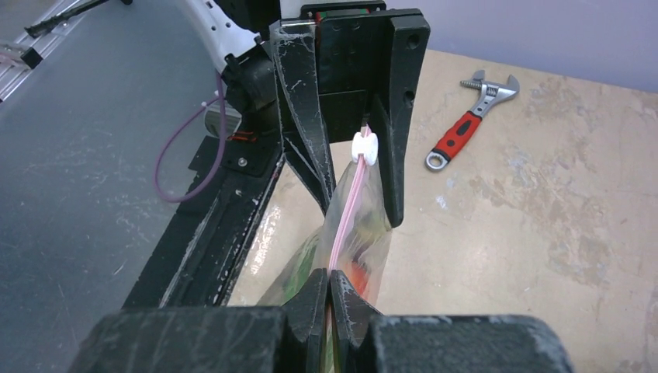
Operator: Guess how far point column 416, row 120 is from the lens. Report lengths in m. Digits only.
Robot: 0.577
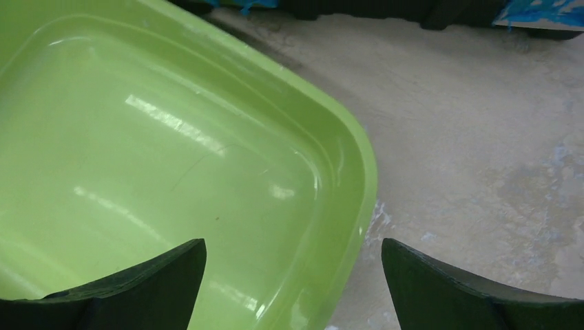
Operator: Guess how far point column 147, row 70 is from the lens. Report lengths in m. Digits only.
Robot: 0.282
